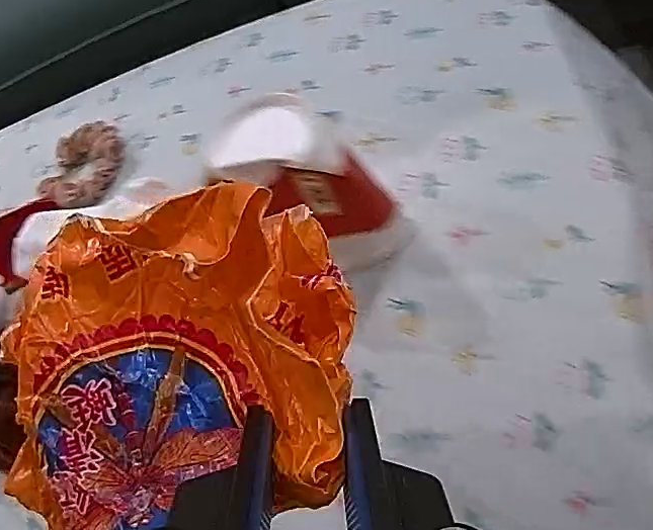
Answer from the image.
Check whether the distance from the camera to the orange wrapper @ 174,369 exceeds 70 millimetres.
A) No
B) Yes
Answer: B)
What's the distance to the spot at 462,120 from the camera position?
A) 476 millimetres
B) 328 millimetres
C) 226 millimetres
Answer: B)
Who's closer to the camera, the tabletop @ 488,240 or the spot at 111,177?
A) the tabletop @ 488,240
B) the spot at 111,177
Answer: A)
Estimate depth: the spot at 253,31.
A) 174 millimetres
B) 276 millimetres
C) 439 millimetres
Answer: C)
I wonder if the spot at 581,155 is further away from the camera than the spot at 131,512.
A) No
B) Yes
Answer: B)
From this vantage point, how far off is the spot at 414,98?
A) 162 millimetres
B) 348 millimetres
C) 75 millimetres
Answer: B)
